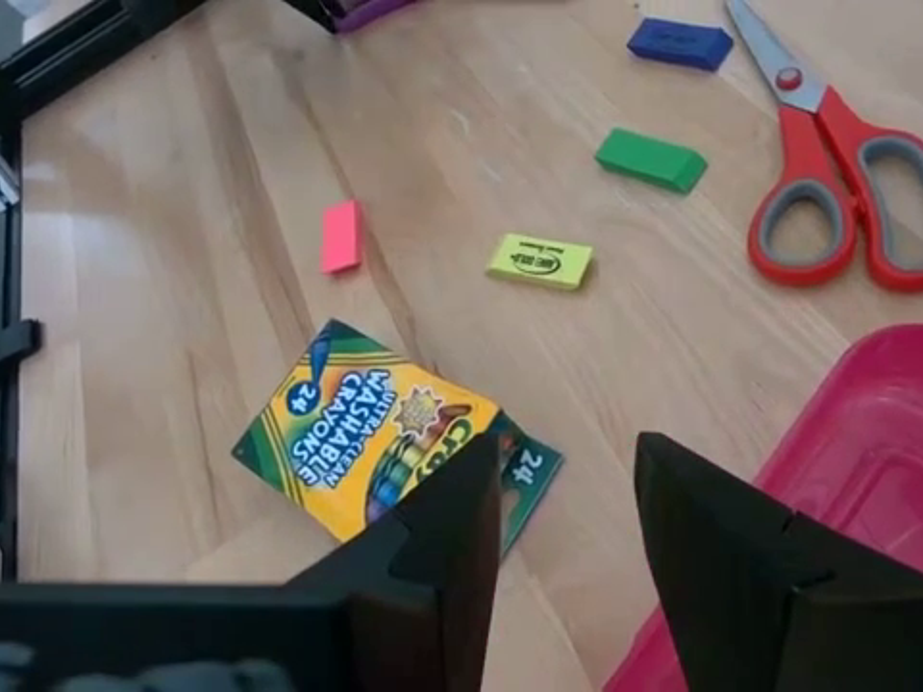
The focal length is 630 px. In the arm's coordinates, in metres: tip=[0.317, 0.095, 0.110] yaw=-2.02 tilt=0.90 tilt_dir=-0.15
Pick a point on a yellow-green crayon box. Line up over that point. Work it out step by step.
Yellow-green crayon box: pixel (364, 421)
Going straight down, the gripper lands at: (665, 561)
Error right in the image ≈ -0.107 m
Error up in the image ≈ 0.054 m
Image right, in the arm's axes = (cos(yaw), sin(yaw)) = (cos(-2.02), sin(-2.02)) = (-0.434, -0.901)
Image up, in the arm's axes = (-sin(yaw), cos(yaw)) = (0.901, -0.434)
Move = error right × image right + error up × image up = -0.107 × (-0.434, -0.901) + 0.054 × (0.901, -0.434) = (0.095, 0.073) m
Goal = tip + move = (0.317, 0.095) + (0.095, 0.073) = (0.412, 0.168) m
Length of the move = √(0.095² + 0.073²) = 0.120 m
Lined up already (within 0.02 m)? 0.120 ≥ 0.02, so no
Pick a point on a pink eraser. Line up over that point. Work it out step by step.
Pink eraser: pixel (343, 214)
Going straight down, the gripper lands at: (665, 561)
Error right in the image ≈ -0.148 m
Error up in the image ≈ 0.183 m
Image right, in the arm's axes = (cos(yaw), sin(yaw)) = (cos(-2.02), sin(-2.02)) = (-0.434, -0.901)
Image up, in the arm's axes = (-sin(yaw), cos(yaw)) = (0.901, -0.434)
Move = error right × image right + error up × image up = -0.148 × (-0.434, -0.901) + 0.183 × (0.901, -0.434) = (0.229, 0.054) m
Goal = tip + move = (0.317, 0.095) + (0.229, 0.054) = (0.546, 0.149) m
Length of the move = √(0.229² + 0.054²) = 0.235 m
Lined up already (within 0.02 m)? 0.235 ≥ 0.02, so no
